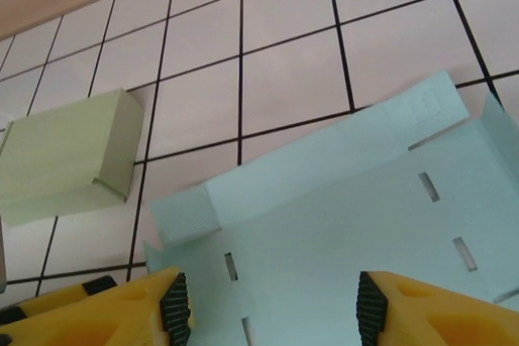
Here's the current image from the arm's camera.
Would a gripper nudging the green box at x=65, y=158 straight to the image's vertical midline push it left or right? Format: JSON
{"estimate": "right"}
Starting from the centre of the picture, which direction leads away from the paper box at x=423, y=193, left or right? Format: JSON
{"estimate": "left"}
